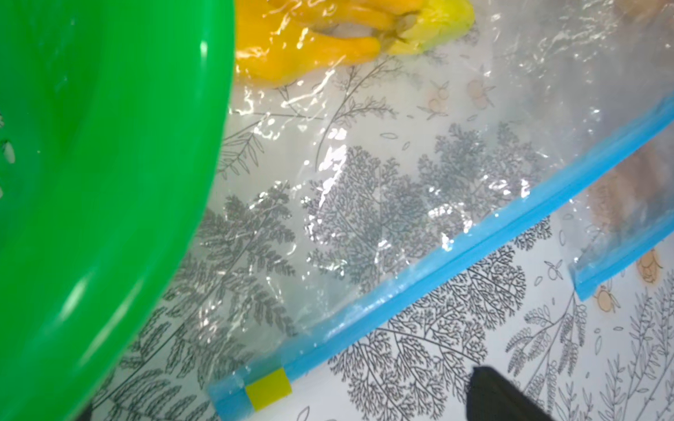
camera depth of point (374,2):
143mm
distance from camera to point (494,152):
211mm
point (494,120) depth (from camera):
214mm
measured depth of point (488,301):
195mm
point (321,47) range from camera:
146mm
